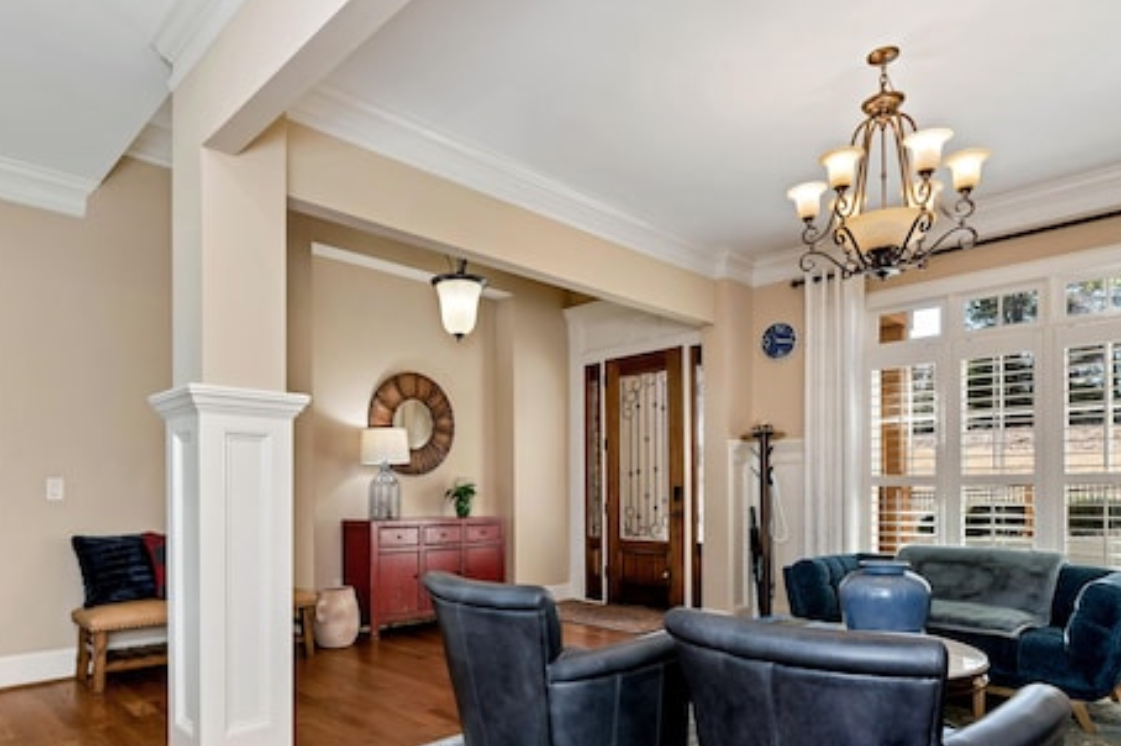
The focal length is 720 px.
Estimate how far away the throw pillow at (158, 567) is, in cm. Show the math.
Edges: (148, 531), (165, 599)
Physical span ~ 41.4 cm
Span in pixels = sqrt((165 - 148)**2 + (599 - 531)**2) = 70 px
Depth = focal length * physical span / span in pixels = 720 * 41.4 / 70 = 425.8 cm
